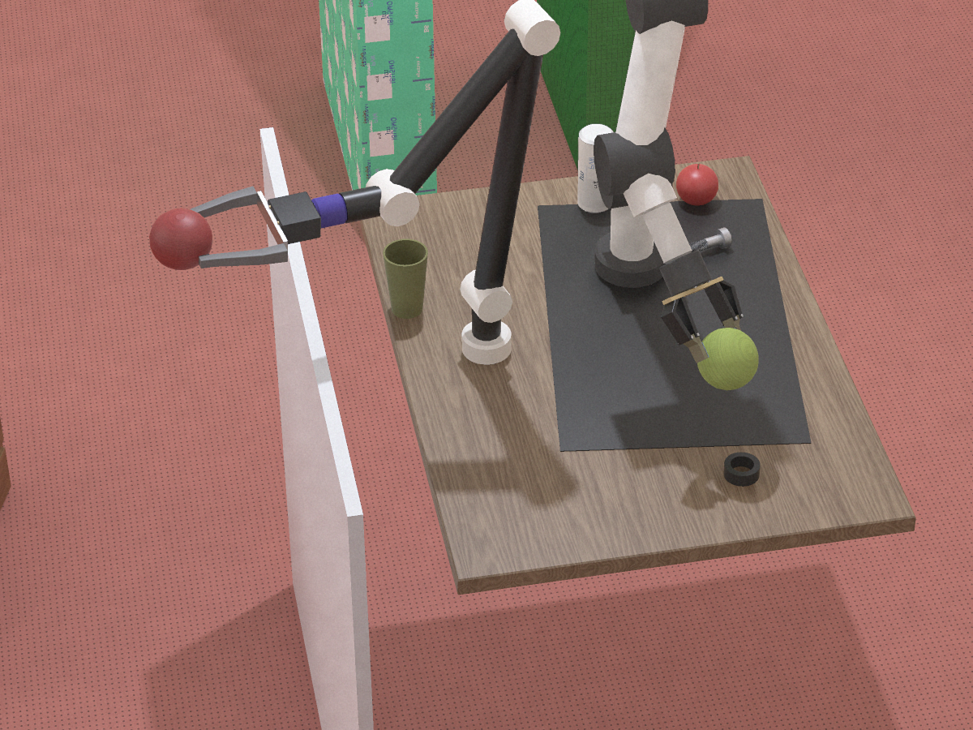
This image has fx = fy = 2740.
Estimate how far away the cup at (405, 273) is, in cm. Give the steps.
Physical span ≈ 11.5 cm
Opposite edges: (405, 238), (405, 318)
Span in pixels = 318 - 238 = 80 px
Distance from the camera = focal length · physical span / span in pixels = 2740 · 11.5 / 80 = 393.9 cm
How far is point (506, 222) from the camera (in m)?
3.771
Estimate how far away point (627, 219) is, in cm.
398.1
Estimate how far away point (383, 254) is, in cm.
393.4
